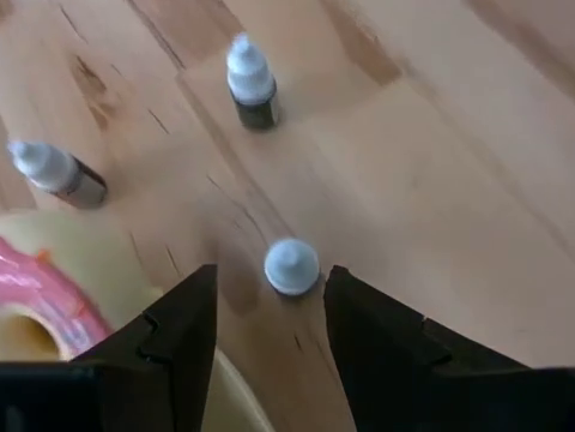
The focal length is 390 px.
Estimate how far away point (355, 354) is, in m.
0.085
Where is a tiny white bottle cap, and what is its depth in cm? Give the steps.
Pixel: (291, 263)
Edge pixels: (292, 239), (292, 294)
Size in pixels = 294 - 239 = 55 px
Real size ≈ 2.0 cm
Distance from the camera = focal length × real size / size in pixels = 390 × 2.0 / 55 = 14.2 cm
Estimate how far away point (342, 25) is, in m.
0.185
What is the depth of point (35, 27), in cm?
21.8
